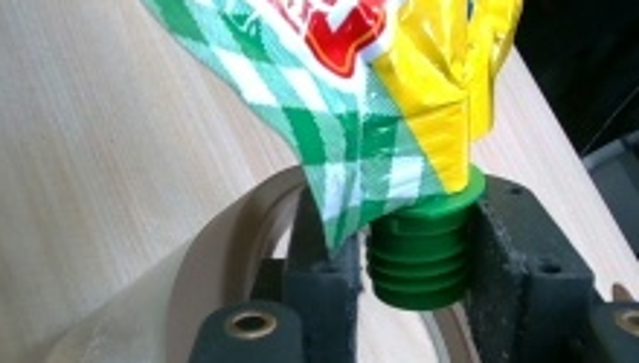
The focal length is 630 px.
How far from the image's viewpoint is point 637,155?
1581 mm

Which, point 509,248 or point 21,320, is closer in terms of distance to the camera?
point 509,248

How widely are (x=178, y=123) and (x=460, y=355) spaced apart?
15.1 cm

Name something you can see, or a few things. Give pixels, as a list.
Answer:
- pale ring-shaped lid [228, 259]

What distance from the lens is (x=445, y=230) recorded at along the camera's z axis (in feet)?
0.304

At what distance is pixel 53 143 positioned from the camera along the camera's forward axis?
0.202 metres

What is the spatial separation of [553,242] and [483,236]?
1.0 centimetres

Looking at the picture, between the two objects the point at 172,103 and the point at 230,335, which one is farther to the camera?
the point at 172,103

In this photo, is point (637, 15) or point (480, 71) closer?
point (480, 71)

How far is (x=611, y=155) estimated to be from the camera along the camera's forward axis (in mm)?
1619

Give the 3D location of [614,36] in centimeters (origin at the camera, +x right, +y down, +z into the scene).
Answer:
(86.9, -42.7, 180.7)

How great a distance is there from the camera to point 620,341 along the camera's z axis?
6.6 centimetres

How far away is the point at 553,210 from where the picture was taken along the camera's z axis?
44.9 cm

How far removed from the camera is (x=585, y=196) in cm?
51.4

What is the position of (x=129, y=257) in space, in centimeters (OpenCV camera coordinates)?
(-5.9, 2.4, 20.1)

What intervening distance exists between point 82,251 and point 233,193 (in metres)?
0.067

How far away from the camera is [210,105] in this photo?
259 millimetres

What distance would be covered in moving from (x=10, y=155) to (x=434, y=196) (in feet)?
0.477
